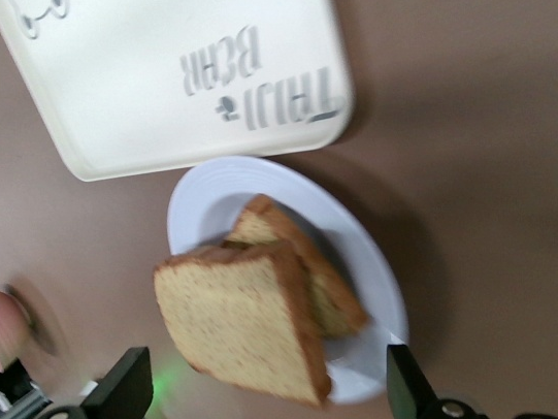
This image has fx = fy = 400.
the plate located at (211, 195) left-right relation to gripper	left
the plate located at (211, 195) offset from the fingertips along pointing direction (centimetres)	15.3
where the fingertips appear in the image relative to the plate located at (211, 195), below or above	below
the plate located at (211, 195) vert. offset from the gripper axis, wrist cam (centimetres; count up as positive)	5.1
